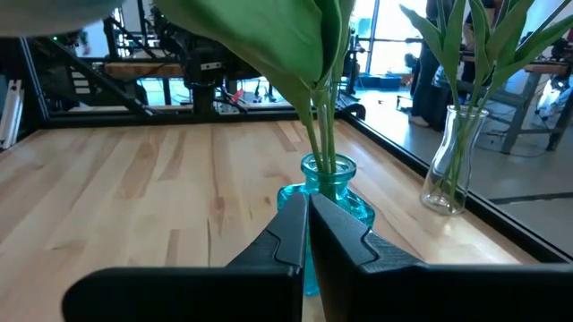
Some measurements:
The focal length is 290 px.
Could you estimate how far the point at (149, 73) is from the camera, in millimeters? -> From the lens, the point at (149, 73) is about 1571 mm away.
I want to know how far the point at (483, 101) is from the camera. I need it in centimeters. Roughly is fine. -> From the lens, the point at (483, 101) is about 34 cm away.
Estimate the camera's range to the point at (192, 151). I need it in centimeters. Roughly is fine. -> The z-distance from the camera to the point at (192, 151) is 56 cm.
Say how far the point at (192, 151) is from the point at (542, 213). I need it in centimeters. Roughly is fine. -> Measured in 3D, the distance from the point at (192, 151) to the point at (542, 213) is 231 cm.
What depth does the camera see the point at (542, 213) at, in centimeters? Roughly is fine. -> The point at (542, 213) appears at a camera distance of 188 cm.
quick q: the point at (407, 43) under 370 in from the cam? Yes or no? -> Yes
